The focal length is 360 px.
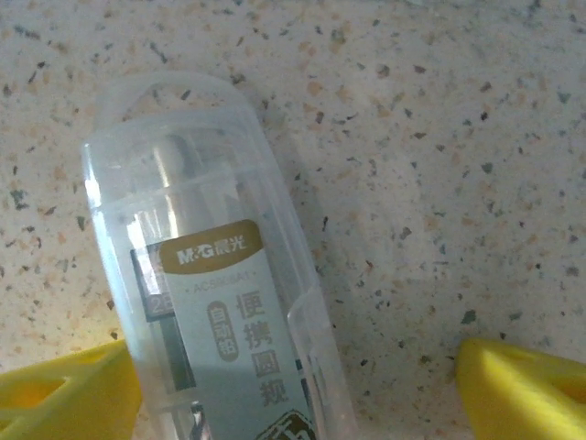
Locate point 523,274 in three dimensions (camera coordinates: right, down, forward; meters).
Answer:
(0.059, 0.013, 0.092)

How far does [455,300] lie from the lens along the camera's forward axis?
9.3cm

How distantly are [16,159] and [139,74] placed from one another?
40 mm

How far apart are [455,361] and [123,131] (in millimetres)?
102

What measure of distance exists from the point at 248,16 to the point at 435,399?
0.363 ft

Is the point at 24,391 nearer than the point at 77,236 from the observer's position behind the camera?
Yes

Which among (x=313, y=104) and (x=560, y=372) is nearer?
(x=560, y=372)

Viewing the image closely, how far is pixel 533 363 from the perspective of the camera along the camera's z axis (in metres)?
0.073

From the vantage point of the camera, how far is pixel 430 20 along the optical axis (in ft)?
0.293

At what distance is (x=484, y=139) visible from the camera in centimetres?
9.1

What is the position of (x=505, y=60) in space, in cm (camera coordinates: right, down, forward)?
(5.3, -4.1, 8.9)

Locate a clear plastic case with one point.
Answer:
[220,274]

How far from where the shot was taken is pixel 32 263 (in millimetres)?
95

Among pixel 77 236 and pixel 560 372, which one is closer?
pixel 560 372

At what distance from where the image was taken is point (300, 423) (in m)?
0.079

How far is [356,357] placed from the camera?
0.310 ft

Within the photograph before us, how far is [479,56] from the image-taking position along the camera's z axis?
0.089 m

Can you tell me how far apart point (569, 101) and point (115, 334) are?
132 mm
